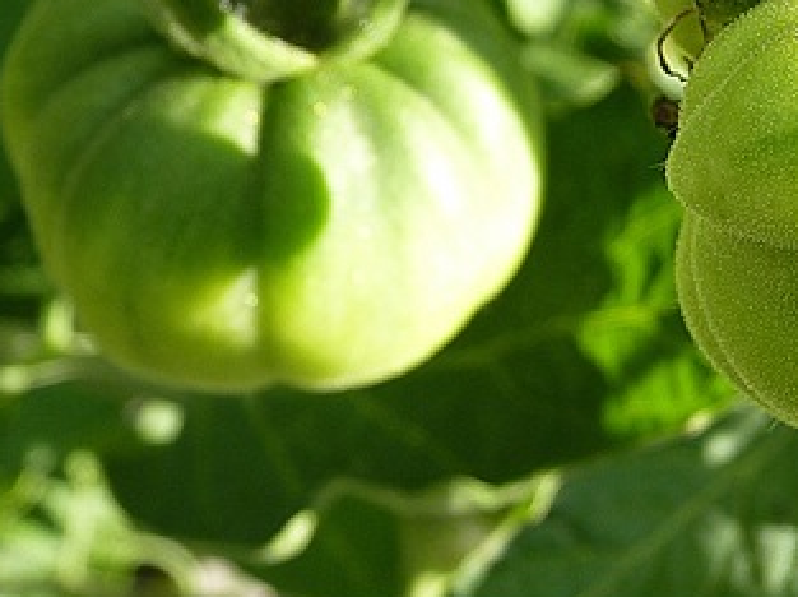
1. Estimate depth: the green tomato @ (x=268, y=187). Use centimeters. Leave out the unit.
26.9
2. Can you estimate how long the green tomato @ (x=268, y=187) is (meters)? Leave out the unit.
0.050
